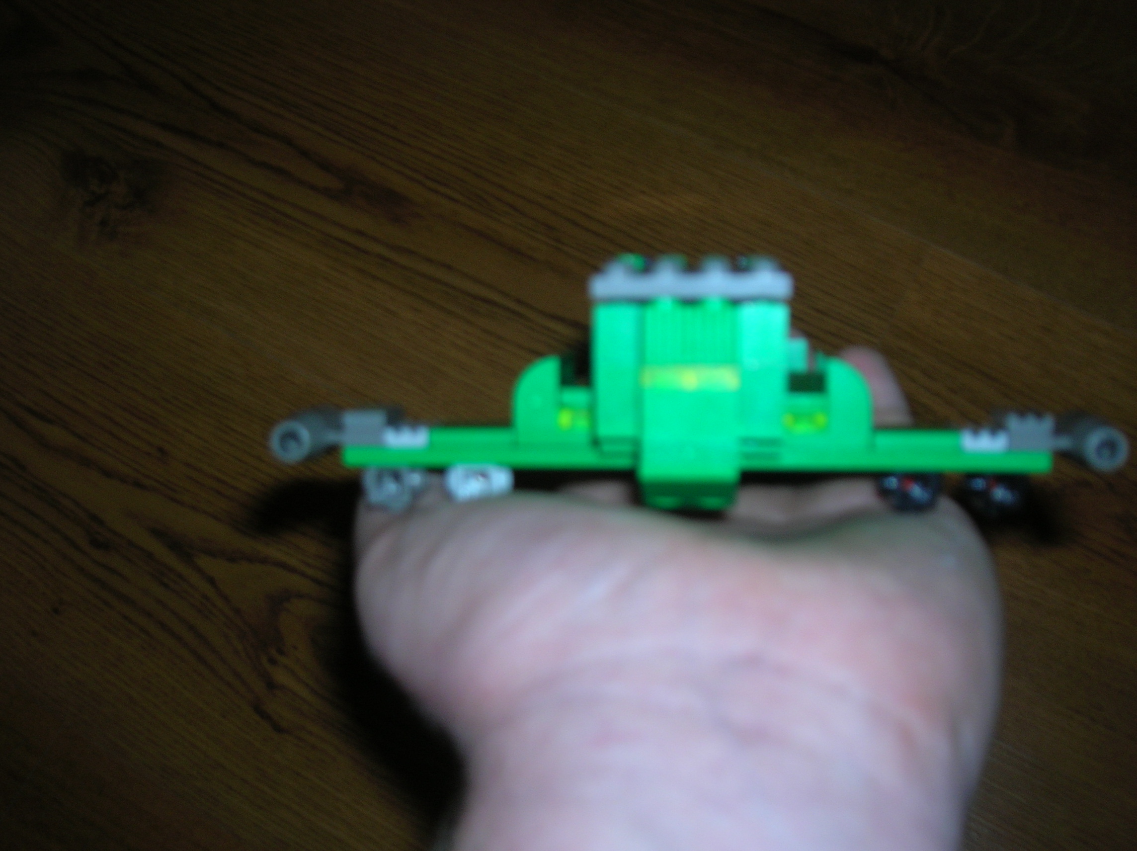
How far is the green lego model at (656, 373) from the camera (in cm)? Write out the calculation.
Opposite edges: (272, 428), (1128, 439)
True size ≈ 16.5 cm
Size in the image = sqrt((1128 - 272)^2 + (439 - 428)^2) = 856 px
Focal length ≈ 1250 px
Depth = focal length * true size / size in the image = 1250 * 16.5 / 856 = 24.1 cm
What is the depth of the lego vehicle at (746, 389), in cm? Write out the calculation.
Opposite edges: (272, 431), (1126, 441)
True size ≈ 16.5 cm
Size in the image = sqrt((1126 - 272)^2 + (441 - 431)^2) = 854 px
Depth = focal length * true size / size in the image = 1250 * 16.5 / 854 = 24.2 cm
